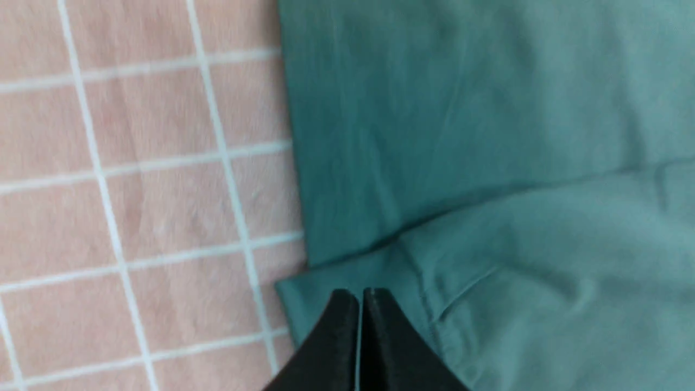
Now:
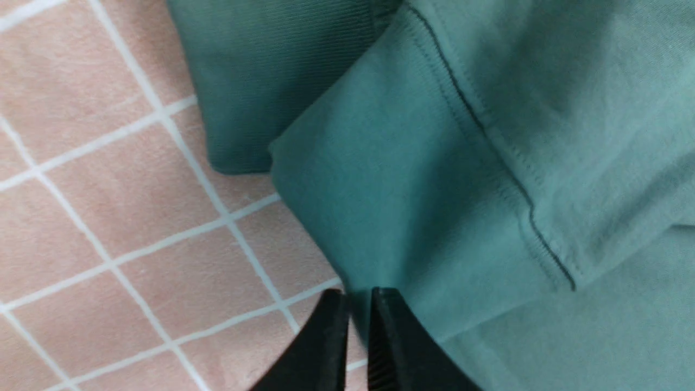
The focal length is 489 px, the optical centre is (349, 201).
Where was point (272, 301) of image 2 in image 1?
[214, 148]
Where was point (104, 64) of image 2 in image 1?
out of view
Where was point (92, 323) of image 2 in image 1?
[27, 128]
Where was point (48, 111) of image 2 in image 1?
out of view
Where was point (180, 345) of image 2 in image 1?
[107, 176]
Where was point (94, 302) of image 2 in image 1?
[39, 105]
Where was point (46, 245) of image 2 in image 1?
[20, 35]
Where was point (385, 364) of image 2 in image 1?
on the gripper
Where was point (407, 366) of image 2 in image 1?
on the gripper
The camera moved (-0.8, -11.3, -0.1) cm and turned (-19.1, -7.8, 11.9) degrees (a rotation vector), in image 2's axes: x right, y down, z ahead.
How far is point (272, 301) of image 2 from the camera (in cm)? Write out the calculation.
In image 1: (214, 148)
Lens distortion: small
Corrected for the turn = (214, 148) rotated by (19.1, 7.8, -11.9) degrees = (249, 1)
Shift in y = 1 − 301 = -300 px
Pixels from centre = 1 − 201 = -200 px
Depth = (focal length × move down − pixels from centre × move ahead) ÷ shift = (489 × (-11.3) − (-200) × (-0.1)) ÷ (-300) = (-5525.7 − 20) ÷ (-300) = -5545.7 ÷ (-300) = 18.5 cm
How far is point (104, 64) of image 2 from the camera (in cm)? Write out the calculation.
In image 1: out of view, so can't triangulate
Depth by eye ≈ 15.0 cm
